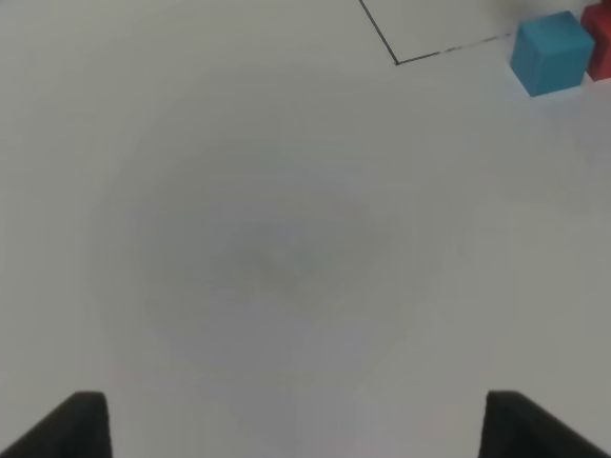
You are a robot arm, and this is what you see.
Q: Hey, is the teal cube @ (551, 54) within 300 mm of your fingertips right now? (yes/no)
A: no
